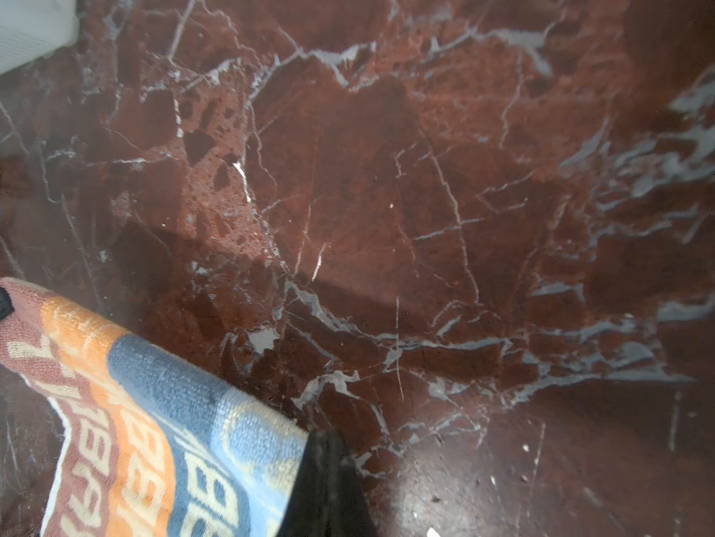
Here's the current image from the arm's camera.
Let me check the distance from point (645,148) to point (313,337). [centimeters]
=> Roughly 15.0 cm in a straight line.
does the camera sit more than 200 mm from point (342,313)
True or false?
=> False.
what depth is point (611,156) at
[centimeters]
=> It's about 12.2 cm away.
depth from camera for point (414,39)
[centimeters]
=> Roughly 14.7 cm.
